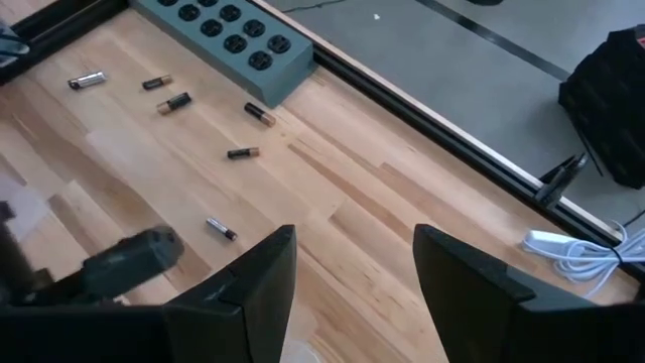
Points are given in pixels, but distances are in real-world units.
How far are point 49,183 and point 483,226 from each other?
1.882 ft

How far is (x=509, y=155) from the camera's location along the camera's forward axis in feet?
4.85

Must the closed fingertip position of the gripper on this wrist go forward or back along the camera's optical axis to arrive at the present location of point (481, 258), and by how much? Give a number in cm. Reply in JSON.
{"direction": "back", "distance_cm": 3.0}

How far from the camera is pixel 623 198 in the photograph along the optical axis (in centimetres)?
136.6

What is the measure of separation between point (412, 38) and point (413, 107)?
150.2 cm

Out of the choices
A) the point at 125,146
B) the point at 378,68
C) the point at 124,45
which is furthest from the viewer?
the point at 378,68

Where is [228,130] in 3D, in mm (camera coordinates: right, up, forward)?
(-144, 74, 467)

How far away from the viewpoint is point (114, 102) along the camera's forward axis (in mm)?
487

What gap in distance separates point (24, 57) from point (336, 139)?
1.646 ft

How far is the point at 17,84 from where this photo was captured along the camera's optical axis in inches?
19.70

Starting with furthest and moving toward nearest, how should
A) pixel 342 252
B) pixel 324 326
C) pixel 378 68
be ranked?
pixel 378 68, pixel 342 252, pixel 324 326

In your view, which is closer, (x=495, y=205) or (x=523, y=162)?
(x=495, y=205)

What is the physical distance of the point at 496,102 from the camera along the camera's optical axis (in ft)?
5.25

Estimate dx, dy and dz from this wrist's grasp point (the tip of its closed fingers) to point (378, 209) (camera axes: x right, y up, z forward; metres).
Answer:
(0.053, -0.016, 0.312)

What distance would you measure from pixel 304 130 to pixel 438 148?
0.19m

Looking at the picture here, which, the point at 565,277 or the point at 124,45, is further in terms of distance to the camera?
the point at 124,45

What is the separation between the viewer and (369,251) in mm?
400

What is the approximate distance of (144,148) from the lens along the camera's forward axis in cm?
45.5

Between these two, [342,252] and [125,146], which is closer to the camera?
[342,252]

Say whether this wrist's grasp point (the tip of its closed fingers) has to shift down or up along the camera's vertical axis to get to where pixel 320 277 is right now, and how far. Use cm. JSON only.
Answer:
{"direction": "down", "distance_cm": 9.5}

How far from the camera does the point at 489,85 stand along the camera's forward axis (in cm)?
164.5

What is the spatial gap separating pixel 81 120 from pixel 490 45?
1.90 meters

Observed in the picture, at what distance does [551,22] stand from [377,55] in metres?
1.04

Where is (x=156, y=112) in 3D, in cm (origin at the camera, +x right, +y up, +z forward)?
(-25.5, 10.3, 47.9)

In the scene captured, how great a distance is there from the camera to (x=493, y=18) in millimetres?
1839

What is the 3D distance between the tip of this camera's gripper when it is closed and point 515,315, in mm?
56

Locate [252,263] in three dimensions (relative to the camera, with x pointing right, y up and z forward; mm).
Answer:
(-17, -18, 74)
